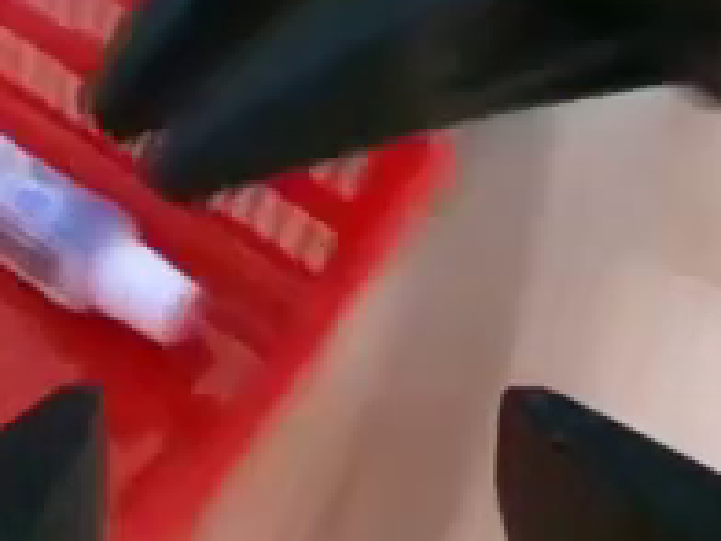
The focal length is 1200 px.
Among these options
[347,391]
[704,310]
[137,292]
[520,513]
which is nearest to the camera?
[520,513]

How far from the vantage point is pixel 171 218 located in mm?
282

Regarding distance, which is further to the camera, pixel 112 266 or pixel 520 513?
pixel 112 266

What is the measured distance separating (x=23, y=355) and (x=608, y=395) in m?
0.135

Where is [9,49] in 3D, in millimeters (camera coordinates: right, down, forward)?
(-86, -54, 281)

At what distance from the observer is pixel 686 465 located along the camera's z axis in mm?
90

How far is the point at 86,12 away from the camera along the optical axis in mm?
265

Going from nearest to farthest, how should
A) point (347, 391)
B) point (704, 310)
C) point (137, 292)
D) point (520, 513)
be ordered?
point (520, 513) → point (137, 292) → point (347, 391) → point (704, 310)

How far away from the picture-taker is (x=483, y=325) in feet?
0.952

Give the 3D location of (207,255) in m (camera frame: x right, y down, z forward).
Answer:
(-0.037, -0.003, 0.279)

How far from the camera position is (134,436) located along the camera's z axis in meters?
0.252

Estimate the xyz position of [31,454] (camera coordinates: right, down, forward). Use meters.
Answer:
(-0.025, 0.014, 0.088)

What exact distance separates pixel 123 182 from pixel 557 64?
0.146 meters

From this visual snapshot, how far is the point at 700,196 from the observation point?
33.0cm

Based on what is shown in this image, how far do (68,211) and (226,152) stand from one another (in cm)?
11.2

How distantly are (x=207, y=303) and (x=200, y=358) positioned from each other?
0.047 feet

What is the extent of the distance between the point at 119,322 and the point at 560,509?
18.6 centimetres

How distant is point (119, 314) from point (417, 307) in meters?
0.075

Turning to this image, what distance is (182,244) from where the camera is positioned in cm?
28.0

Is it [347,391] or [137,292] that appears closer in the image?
[137,292]

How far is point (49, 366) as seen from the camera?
0.840 ft

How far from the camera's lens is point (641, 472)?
3.47 inches
